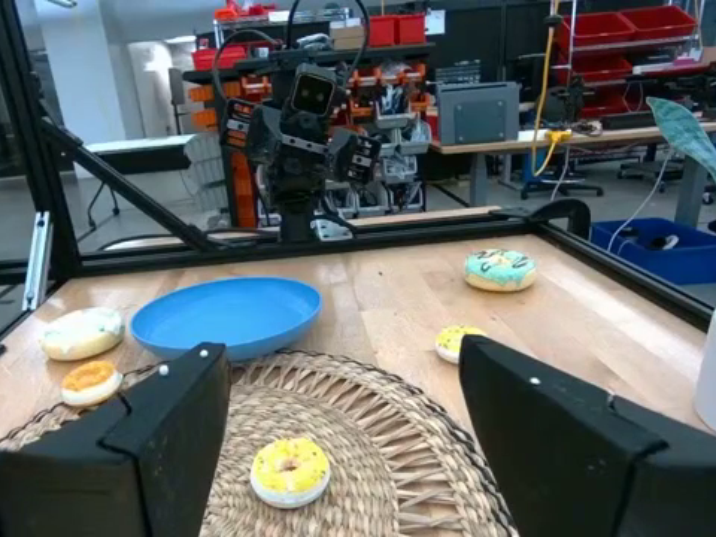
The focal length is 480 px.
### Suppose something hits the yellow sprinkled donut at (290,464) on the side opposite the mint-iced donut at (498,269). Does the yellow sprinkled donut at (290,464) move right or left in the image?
right

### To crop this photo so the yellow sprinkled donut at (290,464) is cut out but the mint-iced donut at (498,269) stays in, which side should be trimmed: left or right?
left

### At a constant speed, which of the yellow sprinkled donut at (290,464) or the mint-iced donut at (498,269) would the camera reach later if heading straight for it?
the mint-iced donut

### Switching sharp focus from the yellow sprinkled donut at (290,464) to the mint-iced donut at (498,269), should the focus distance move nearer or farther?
farther

